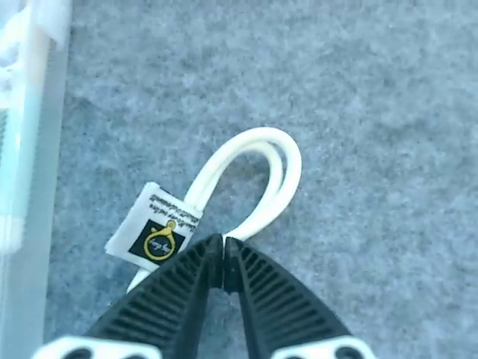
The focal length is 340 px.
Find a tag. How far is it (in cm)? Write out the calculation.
Position in the image: (157, 229)
Endpoints: (134, 263), (175, 198)
Apparent size = sqrt((175 - 134)^2 + (263 - 198)^2) = 77 px
Actual size: about 2.7 cm
Distance from the camera = focal length * actual size / apparent size = 340 * 2.7 / 77 = 11.9 cm
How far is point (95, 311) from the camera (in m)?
0.132
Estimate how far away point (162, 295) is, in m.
0.095
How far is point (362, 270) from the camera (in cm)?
12.8
